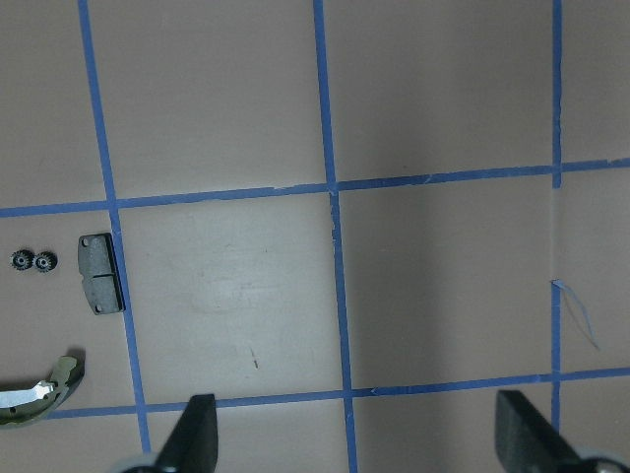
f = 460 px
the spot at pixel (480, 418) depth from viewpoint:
53.3cm.
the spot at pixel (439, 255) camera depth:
50.4cm.
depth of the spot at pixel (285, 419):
53.3cm.
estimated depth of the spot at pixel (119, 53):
47.2cm.
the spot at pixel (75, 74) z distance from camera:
47.5cm.
